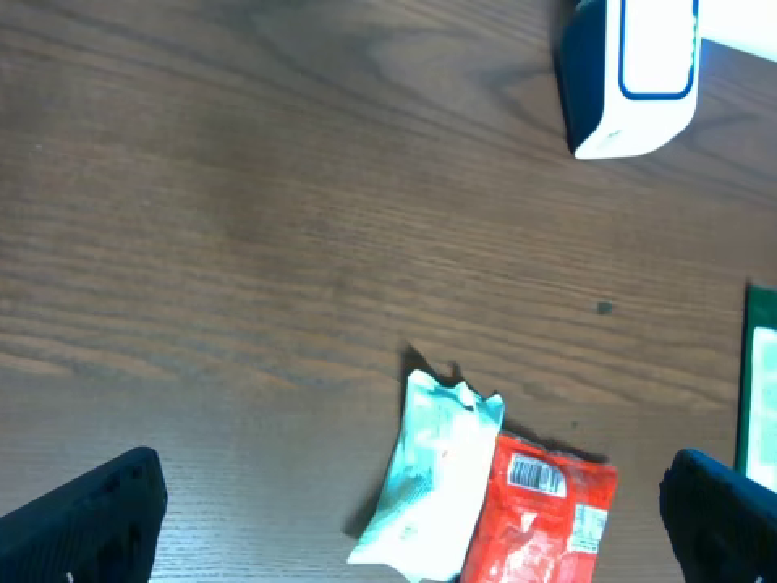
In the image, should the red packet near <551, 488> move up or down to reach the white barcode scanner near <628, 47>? Up
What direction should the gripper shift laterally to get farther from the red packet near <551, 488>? Left
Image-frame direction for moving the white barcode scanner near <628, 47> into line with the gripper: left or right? Left
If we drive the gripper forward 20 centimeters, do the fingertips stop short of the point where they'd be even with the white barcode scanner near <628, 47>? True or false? True
